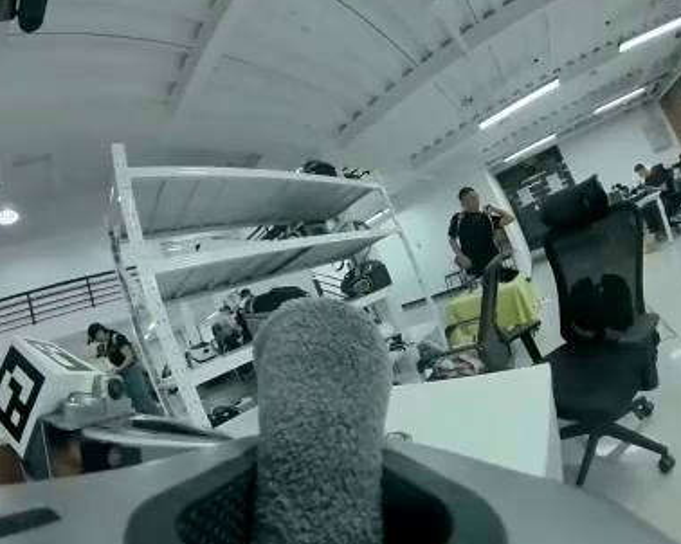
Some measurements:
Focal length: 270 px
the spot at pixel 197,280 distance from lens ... 130.0 centimeters
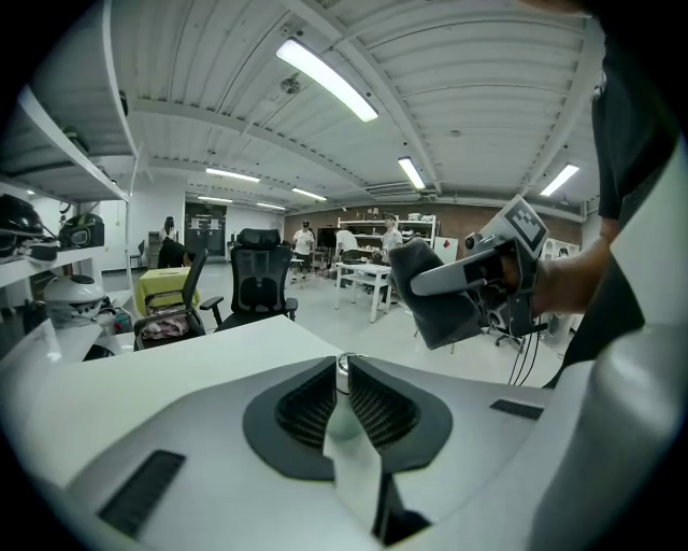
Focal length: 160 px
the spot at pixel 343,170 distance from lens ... 343.9 centimeters
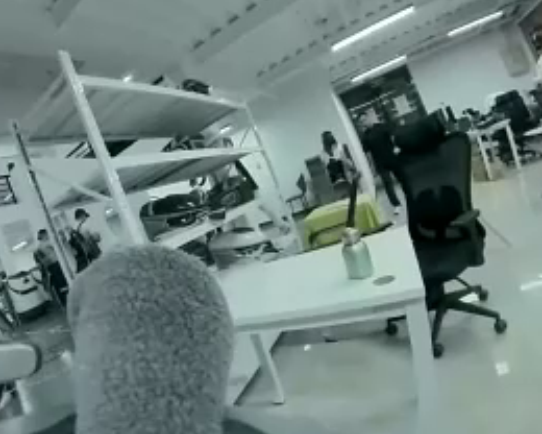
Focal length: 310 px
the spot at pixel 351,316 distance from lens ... 83.8 centimeters
